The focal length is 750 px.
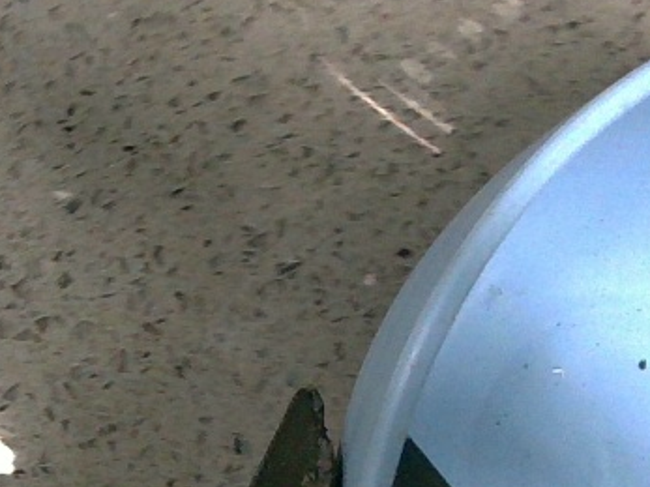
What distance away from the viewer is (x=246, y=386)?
0.130 m

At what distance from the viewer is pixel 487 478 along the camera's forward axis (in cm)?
12.8

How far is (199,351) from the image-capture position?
0.420 feet

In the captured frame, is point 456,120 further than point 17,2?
Yes

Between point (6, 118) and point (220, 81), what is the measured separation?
0.124 feet

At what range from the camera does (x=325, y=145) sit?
0.461ft

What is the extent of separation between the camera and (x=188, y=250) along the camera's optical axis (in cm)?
13.0

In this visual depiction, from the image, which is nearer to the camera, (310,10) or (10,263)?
(10,263)

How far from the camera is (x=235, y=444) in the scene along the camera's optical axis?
0.128 meters

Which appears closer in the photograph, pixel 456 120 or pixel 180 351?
pixel 180 351

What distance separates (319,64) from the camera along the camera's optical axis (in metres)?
0.142

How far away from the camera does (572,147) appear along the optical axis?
0.079 metres

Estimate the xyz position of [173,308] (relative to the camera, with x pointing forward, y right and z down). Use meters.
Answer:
(0.127, -0.026, 0.011)

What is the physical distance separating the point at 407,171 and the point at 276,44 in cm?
3.4

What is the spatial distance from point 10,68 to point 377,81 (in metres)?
0.067

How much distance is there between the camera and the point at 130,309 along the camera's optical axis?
125 mm

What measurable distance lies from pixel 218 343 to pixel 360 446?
0.183 ft

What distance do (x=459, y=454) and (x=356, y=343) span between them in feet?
0.087

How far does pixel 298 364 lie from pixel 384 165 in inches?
1.61

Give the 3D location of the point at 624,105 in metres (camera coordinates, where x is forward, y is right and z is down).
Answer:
(0.080, 0.030, -0.014)

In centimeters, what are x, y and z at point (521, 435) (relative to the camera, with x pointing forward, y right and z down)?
(13.1, 3.4, 3.3)
